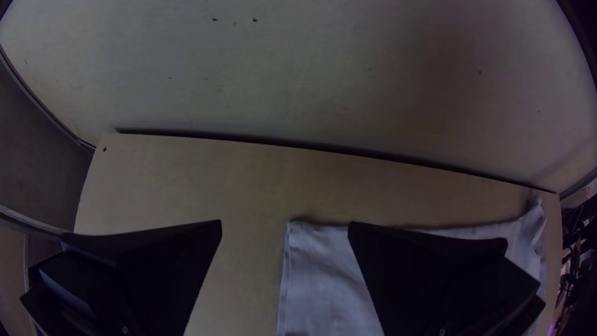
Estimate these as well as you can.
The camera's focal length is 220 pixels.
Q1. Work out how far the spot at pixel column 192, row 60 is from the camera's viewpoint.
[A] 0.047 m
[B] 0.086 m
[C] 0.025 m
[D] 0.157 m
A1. D

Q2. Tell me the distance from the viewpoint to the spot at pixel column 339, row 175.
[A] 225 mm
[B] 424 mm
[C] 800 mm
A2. A

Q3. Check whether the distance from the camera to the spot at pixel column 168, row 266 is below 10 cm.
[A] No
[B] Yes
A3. B

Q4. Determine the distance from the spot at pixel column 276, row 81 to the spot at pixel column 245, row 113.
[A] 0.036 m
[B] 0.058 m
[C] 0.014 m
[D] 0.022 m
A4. B

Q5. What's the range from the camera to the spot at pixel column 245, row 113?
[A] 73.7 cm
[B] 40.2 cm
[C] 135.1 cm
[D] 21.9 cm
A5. D

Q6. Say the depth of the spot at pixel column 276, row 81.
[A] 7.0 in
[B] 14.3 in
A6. A

